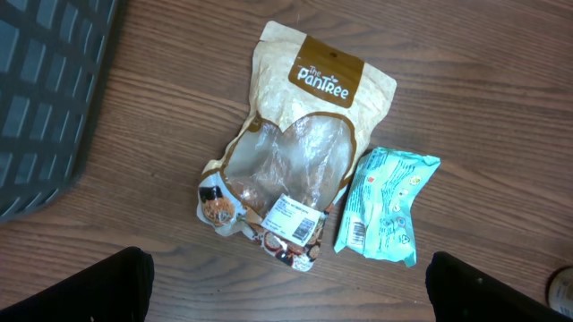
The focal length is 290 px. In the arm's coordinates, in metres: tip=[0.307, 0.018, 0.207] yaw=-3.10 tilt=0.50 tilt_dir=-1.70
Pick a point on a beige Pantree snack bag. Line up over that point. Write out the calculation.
Beige Pantree snack bag: at (271, 188)
Going straight down, the gripper lands at: (268, 204)
Offset right in the image: about 0.004 m
Offset up in the image: about 0.015 m
Image right, in the arm's axes = (cos(yaw), sin(yaw)) = (cos(-3.10), sin(-3.10)) = (-0.999, -0.042)
Image up, in the arm's axes = (-sin(yaw), cos(yaw)) = (0.042, -0.999)
Move = offset right * image right + offset up * image up = 0.004 * (-0.999, -0.042) + 0.015 * (0.042, -0.999) = (-0.003, -0.015) m
Target = tip + move = (0.307, 0.018) + (-0.003, -0.015) = (0.304, 0.003) m
Length of the move = sqrt((-0.003)^2 + (-0.015)^2) = 0.015 m
Already lined up (within 0.02 m)? 0.015 < 0.02, so yes
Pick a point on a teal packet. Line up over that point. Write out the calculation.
Teal packet: at (395, 173)
Going straight down, the gripper lands at: (268, 204)
Offset right in the image: about 0.124 m
Offset up in the image: about 0.031 m
Image right, in the arm's axes = (cos(yaw), sin(yaw)) = (cos(-3.10), sin(-3.10)) = (-0.999, -0.042)
Image up, in the arm's axes = (-sin(yaw), cos(yaw)) = (0.042, -0.999)
Move = offset right * image right + offset up * image up = 0.124 * (-0.999, -0.042) + 0.031 * (0.042, -0.999) = (-0.123, -0.036) m
Target = tip + move = (0.307, 0.018) + (-0.123, -0.036) = (0.184, -0.018) m
Length of the move = sqrt((-0.123)^2 + (-0.036)^2) = 0.128 m
Already lined up (within 0.02 m)? 0.128 >= 0.02, so no
